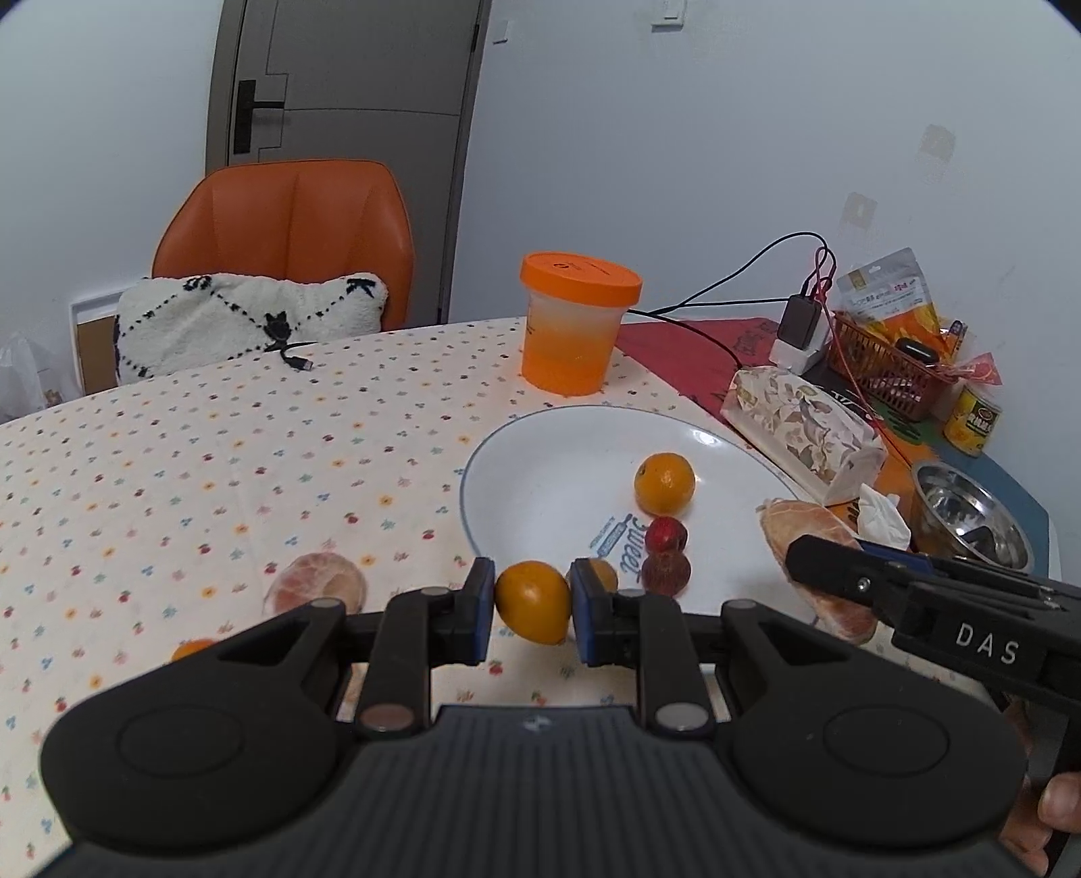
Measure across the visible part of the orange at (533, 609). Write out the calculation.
Actual size ≈ 2.3 cm
Opposite edges: (533, 560), (533, 641)
Size in pixels = 641 − 560 = 81 px
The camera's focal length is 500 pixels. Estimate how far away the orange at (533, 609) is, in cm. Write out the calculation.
Depth = focal length × actual size ÷ size in pixels = 500 × 2.3 ÷ 81 = 14.2 cm
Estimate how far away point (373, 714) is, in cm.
6.0
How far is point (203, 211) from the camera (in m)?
0.665
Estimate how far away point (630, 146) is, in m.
1.018
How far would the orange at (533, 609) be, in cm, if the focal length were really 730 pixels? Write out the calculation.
Depth = focal length × actual size ÷ size in pixels = 730 × 2.3 ÷ 81 = 20.7 cm
